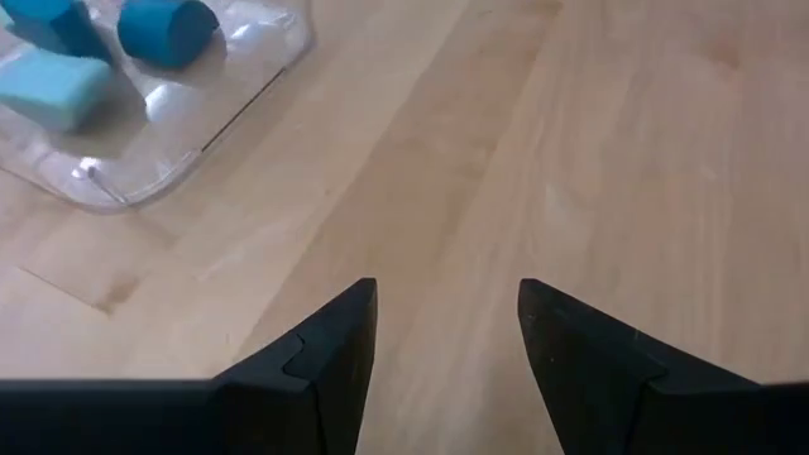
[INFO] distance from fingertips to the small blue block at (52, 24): 21.1 cm.
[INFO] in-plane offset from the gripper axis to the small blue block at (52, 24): Left 16.7 cm, then up 8.0 cm.
